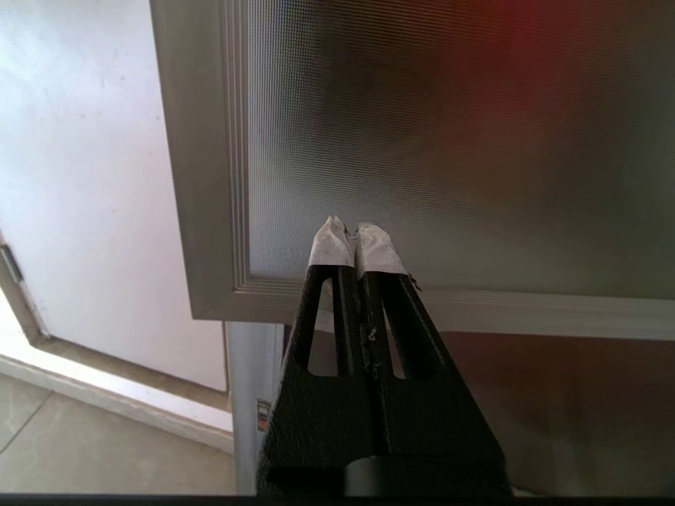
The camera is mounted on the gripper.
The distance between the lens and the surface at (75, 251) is 87.8 centimeters.
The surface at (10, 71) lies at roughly 65.3 centimeters from the camera.
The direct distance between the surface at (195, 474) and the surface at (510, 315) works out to 107.9 centimeters.
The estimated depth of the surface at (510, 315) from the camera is 26.5 centimeters.
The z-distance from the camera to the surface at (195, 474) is 110.2 centimeters.
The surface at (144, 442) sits 114.2 centimeters from the camera.
